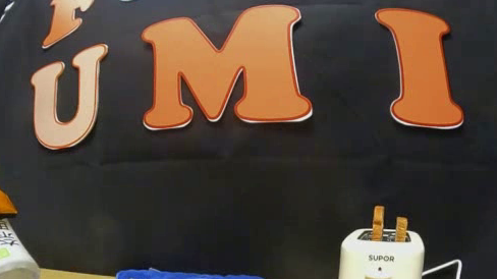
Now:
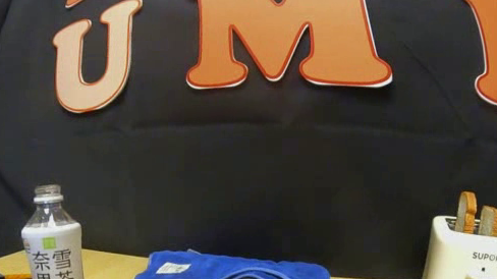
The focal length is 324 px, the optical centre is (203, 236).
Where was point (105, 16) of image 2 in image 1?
[76, 60]
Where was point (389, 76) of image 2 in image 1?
[309, 111]
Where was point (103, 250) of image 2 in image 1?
[77, 272]
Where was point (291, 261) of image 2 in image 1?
[236, 274]
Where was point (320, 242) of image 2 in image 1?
[260, 258]
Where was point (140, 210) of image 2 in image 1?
[107, 234]
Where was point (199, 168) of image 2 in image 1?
[155, 197]
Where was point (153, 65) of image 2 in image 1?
[116, 106]
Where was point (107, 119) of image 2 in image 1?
[79, 155]
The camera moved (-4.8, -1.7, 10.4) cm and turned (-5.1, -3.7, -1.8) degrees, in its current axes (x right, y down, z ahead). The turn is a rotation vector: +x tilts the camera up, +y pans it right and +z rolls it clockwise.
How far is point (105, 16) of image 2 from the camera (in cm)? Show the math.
Match in image 1: (76, 60)
Lens distortion: too large to triangulate
Depth ≈ 57.6 cm
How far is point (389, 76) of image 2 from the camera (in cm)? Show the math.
Match in image 1: (309, 111)
Lens distortion: too large to triangulate
Depth ≈ 38.4 cm
